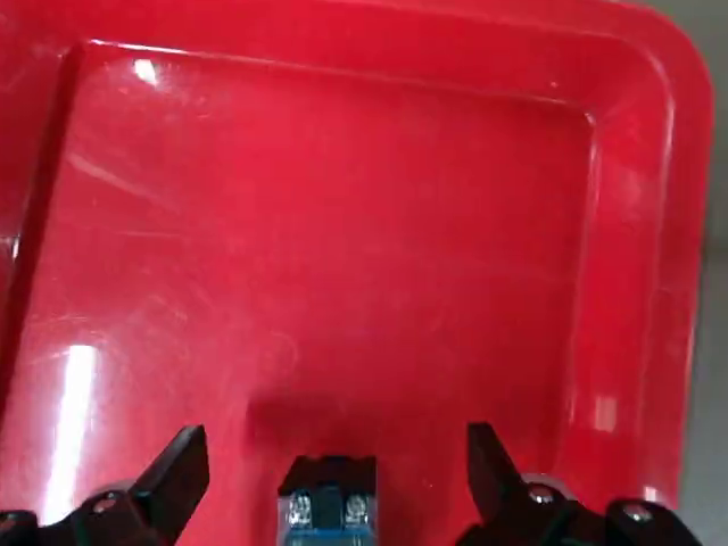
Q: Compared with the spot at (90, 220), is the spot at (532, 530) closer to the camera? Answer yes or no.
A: yes
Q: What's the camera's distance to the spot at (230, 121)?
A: about 173 mm
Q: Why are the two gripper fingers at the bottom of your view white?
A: They aren't white; the gripper fingers are black.
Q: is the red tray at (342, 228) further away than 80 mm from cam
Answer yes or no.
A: yes
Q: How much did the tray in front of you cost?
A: Can't tell from the photo.
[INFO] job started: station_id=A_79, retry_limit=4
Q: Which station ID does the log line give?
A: The log line gives the station ID as A_79.
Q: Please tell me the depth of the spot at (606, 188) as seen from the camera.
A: about 160 mm
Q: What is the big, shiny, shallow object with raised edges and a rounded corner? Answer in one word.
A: Tray
